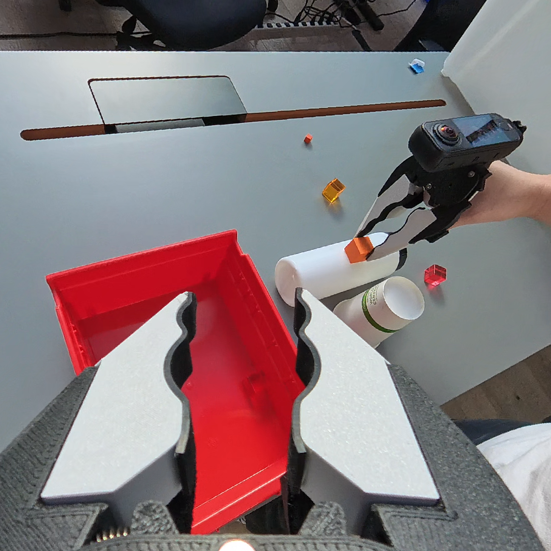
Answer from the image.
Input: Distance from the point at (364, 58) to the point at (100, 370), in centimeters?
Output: Roughly 99.6 cm
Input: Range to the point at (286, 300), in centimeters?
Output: Roughly 50.8 cm
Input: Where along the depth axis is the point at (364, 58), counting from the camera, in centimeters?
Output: Roughly 90.3 cm
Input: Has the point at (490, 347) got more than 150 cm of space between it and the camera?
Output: No
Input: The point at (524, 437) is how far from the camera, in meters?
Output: Roughly 0.362 m
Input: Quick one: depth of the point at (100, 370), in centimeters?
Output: Roughly 8.5 cm
